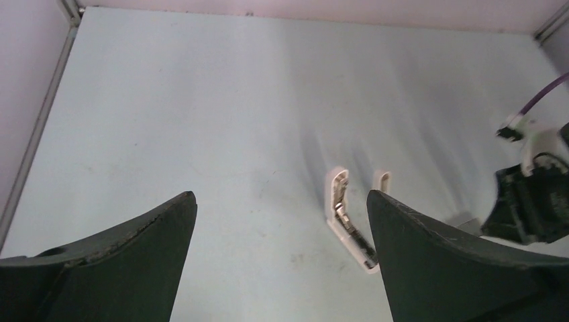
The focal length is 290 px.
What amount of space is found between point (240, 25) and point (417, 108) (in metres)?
0.416

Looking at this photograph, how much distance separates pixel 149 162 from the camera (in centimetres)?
45.8

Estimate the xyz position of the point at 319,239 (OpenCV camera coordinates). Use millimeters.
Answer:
(51, 118, 440)

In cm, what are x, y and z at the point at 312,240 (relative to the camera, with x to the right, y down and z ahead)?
(3.9, 11.9, 43.7)

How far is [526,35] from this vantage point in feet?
2.513

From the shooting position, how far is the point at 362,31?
0.677 meters

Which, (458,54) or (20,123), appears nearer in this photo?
(20,123)

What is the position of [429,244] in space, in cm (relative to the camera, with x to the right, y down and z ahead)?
(4.2, 2.5, 8.5)

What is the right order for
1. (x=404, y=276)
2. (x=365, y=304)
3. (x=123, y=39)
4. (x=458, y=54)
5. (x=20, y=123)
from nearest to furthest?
(x=404, y=276) → (x=365, y=304) → (x=20, y=123) → (x=123, y=39) → (x=458, y=54)

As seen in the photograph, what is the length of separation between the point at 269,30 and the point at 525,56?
2.124ft

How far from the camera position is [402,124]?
565 millimetres

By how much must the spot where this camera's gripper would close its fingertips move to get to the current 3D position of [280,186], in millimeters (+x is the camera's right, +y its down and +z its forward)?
(-7, 23, 320)

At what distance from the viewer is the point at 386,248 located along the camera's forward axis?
120 millimetres

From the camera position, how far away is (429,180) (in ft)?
1.687

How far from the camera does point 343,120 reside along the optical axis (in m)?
0.549

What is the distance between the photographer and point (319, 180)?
48.5 centimetres

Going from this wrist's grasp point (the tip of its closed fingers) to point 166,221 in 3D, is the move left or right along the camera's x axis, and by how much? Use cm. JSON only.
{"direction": "left", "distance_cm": 4.3}

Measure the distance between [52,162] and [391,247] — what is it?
0.515m

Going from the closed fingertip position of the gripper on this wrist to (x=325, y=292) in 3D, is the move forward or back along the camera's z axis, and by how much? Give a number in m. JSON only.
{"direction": "forward", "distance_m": 0.257}

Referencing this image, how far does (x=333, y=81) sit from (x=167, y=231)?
1.758 ft

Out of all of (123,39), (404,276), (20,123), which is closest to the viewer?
(404,276)

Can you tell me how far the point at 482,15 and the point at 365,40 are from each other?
0.336 metres

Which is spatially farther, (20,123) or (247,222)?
(20,123)

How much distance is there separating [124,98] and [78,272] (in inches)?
20.50

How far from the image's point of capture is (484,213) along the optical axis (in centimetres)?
50.0

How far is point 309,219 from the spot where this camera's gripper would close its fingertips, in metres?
0.313

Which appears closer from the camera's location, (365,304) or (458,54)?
(365,304)
